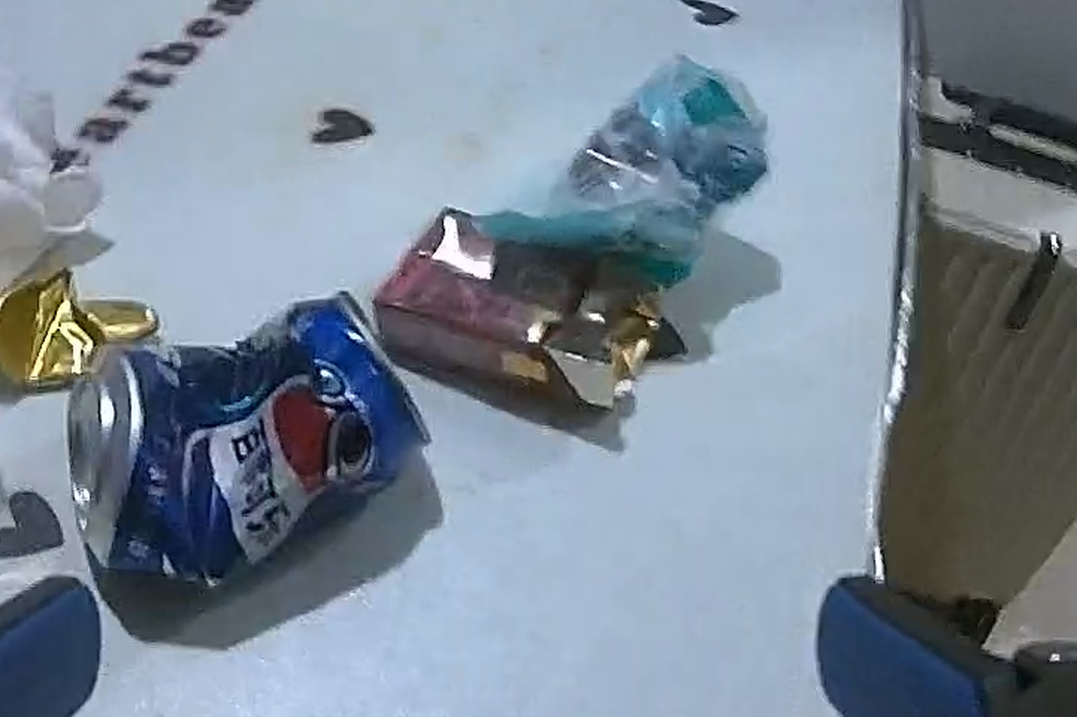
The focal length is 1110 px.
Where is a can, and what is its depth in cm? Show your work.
Position in the image: (241, 442)
Endpoints: (73, 502), (417, 408)
Size in the image = √((417 - 73)² + (502 - 408)²) = 357 px
Real size ≈ 10.5 cm
Distance = focal length × real size / size in the image = 1110 × 10.5 / 357 = 32.6 cm
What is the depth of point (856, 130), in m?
0.512
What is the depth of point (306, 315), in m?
0.326
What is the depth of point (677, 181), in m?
0.369
